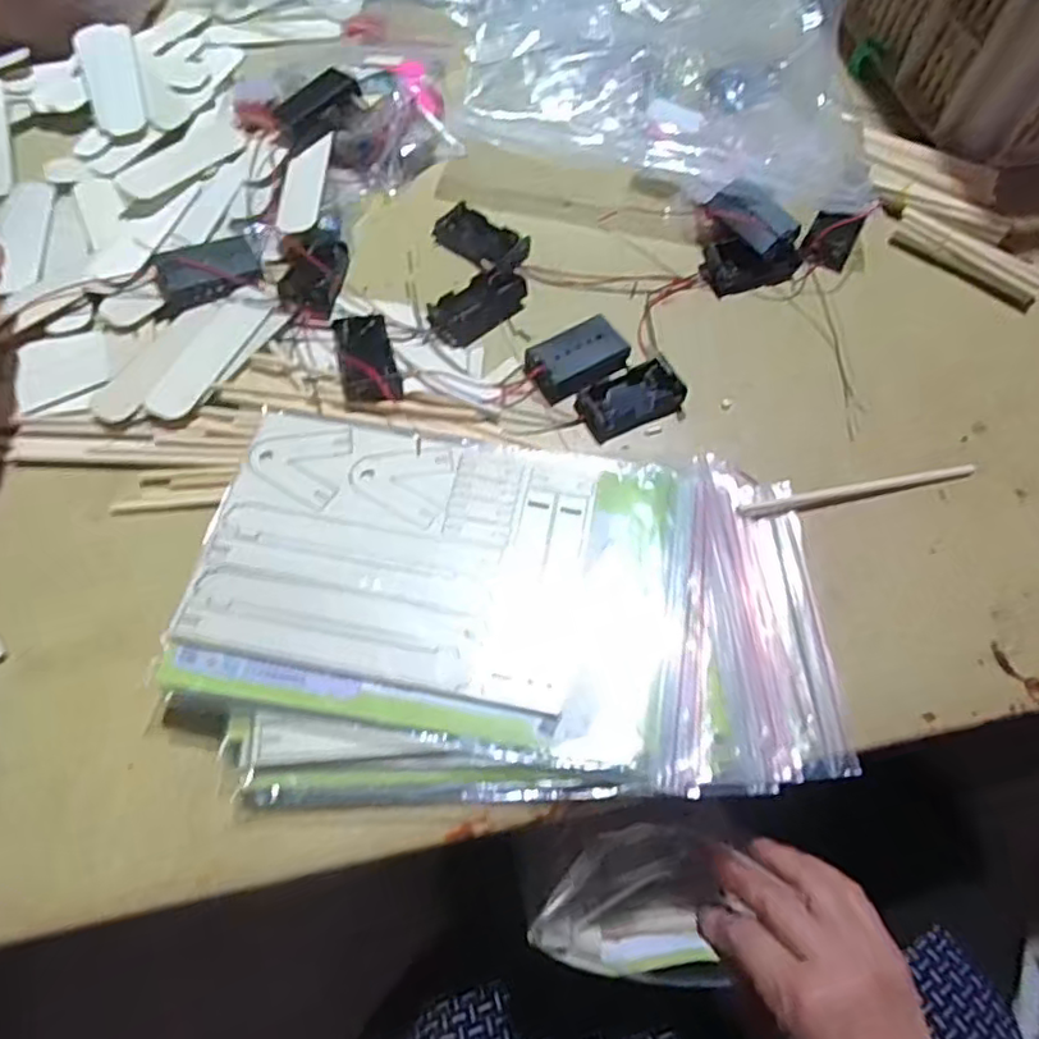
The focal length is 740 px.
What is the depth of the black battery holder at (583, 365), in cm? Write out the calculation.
Edge pixels: (531, 381), (622, 336)
Actual size: about 6.2 cm
Apparent size = sqrt((622 - 531)^2 + (381 - 336)^2) = 102 px
Distance from the camera = focal length * actual size / apparent size = 740 * 6.2 / 102 = 45.0 cm
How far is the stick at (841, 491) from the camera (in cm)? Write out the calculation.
Edge pixels: (739, 514), (975, 472)
Actual size: about 13.6 cm
Apparent size = sqrt((975 - 739)^2 + (514 - 472)^2) = 240 px
Distance from the camera = focal length * actual size / apparent size = 740 * 13.6 / 240 = 41.9 cm
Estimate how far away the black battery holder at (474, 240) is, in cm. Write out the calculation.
Edge pixels: (438, 218), (523, 263)
Actual size: about 6.4 cm
Apparent size = sqrt((523 - 438)^2 + (263 - 218)^2) = 96 px
Distance from the camera = focal length * actual size / apparent size = 740 * 6.4 / 96 = 49.3 cm
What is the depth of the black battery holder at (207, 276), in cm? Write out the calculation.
Edge pixels: (155, 283), (262, 254)
Actual size: about 6.8 cm
Apparent size = sqrt((262 - 155)^2 + (283 - 254)^2) = 111 px
Distance from the camera = focal length * actual size / apparent size = 740 * 6.8 / 111 = 45.3 cm
